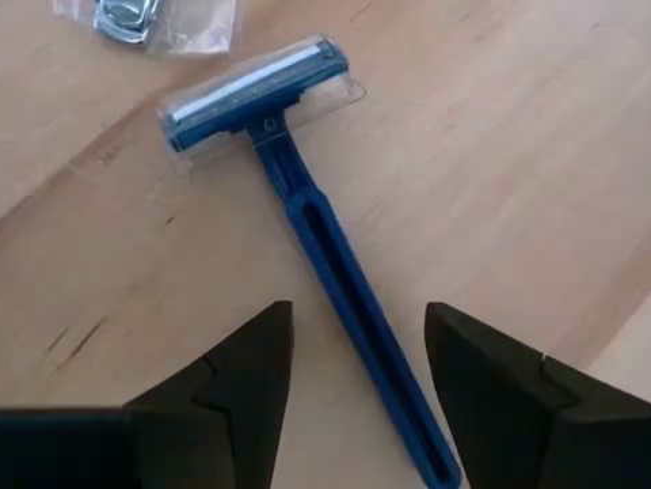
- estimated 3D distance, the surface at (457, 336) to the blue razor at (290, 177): 2.0 inches
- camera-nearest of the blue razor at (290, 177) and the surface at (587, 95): the blue razor at (290, 177)
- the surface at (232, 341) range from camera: 3.3 inches
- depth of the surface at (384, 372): 4.4 inches
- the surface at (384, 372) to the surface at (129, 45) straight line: 3.9 inches
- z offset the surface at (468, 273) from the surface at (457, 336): 1.4 inches
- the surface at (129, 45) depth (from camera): 3.8 inches
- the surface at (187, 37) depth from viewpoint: 3.9 inches
